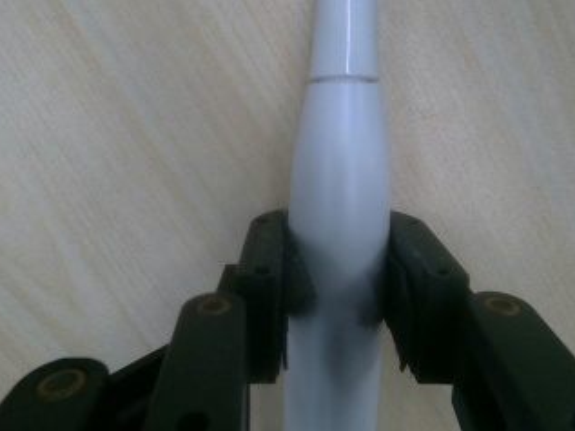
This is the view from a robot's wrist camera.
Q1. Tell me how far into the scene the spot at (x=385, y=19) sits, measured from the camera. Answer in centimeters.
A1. 9.9 cm or so.

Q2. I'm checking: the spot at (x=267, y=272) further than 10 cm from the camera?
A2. no

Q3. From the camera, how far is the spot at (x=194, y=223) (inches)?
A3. It's 4.5 in away.

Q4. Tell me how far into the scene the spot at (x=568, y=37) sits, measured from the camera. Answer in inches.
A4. Looks like 3.9 in.

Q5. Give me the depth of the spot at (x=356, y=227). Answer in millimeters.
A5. 77 mm from the camera.

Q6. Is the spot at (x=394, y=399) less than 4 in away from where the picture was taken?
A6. no

